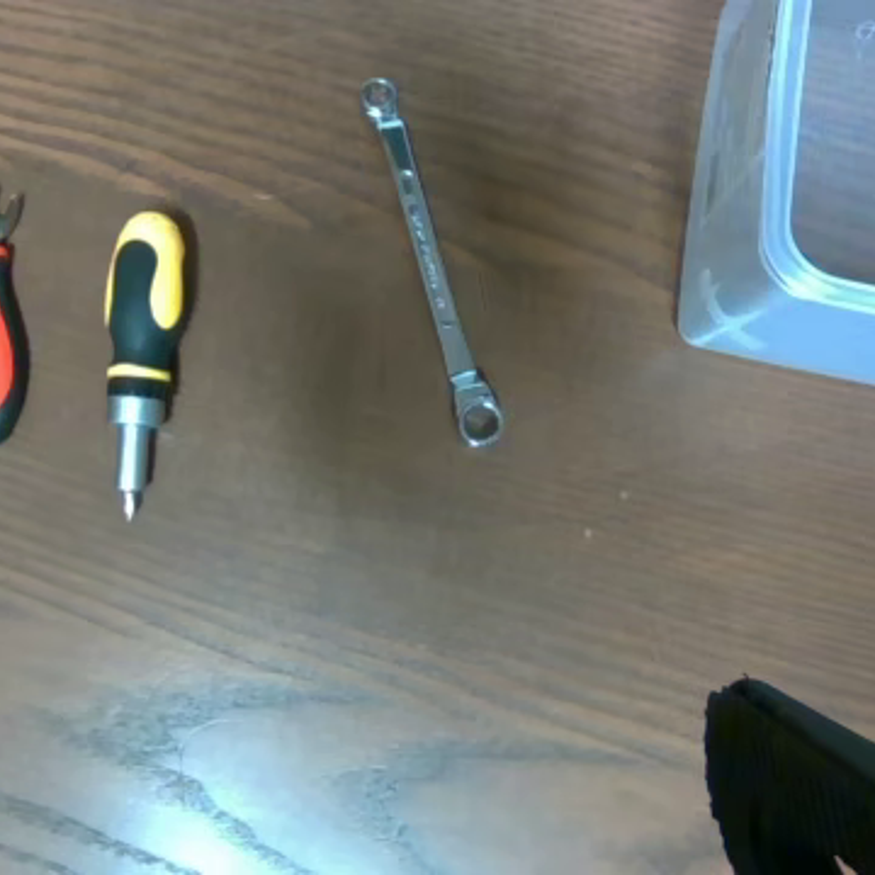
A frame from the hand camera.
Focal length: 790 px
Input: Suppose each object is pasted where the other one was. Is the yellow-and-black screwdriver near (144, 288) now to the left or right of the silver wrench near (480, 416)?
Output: right
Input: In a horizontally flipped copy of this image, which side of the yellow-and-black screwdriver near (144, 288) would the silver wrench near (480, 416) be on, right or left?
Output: left
